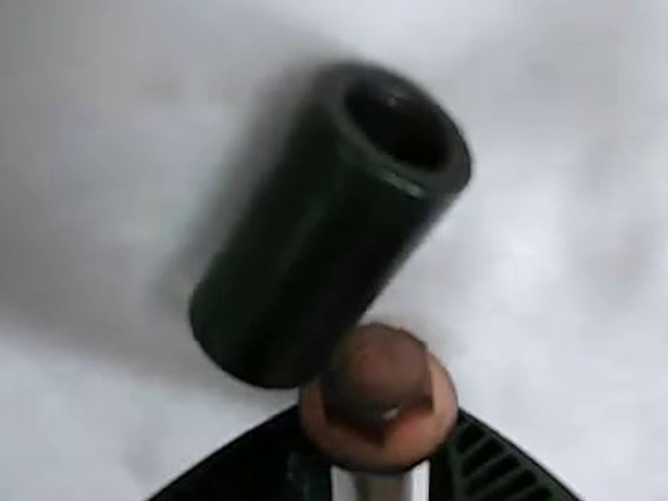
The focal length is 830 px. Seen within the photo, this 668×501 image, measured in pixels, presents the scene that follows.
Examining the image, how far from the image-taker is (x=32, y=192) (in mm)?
103

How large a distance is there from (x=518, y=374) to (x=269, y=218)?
0.172 feet

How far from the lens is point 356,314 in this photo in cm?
9.0

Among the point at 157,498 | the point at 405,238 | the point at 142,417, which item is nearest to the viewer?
the point at 405,238

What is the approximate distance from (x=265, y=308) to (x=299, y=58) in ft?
0.087

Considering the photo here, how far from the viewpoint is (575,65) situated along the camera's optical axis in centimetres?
8.7

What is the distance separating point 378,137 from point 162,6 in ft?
0.084

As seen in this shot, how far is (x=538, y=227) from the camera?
0.101 m

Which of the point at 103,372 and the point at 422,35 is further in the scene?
the point at 103,372

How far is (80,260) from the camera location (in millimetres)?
110

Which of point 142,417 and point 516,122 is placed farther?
point 142,417

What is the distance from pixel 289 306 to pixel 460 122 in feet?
0.091

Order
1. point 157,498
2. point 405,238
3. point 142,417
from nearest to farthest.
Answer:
point 405,238
point 157,498
point 142,417

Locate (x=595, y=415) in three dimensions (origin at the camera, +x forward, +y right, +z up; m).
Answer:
(0.122, 0.039, -0.025)

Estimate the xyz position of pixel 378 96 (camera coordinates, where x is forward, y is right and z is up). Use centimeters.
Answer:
(8.1, 0.4, 1.5)

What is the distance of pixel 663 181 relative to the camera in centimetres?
9.5

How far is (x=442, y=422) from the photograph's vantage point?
112 mm

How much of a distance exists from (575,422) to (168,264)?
65 millimetres

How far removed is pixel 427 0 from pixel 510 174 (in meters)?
0.023

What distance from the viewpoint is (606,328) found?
0.110 metres

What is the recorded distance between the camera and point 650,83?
0.287 ft

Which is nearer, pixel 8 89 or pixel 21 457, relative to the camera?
pixel 8 89

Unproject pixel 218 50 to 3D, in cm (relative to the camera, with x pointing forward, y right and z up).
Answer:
(8.9, -1.2, 2.1)
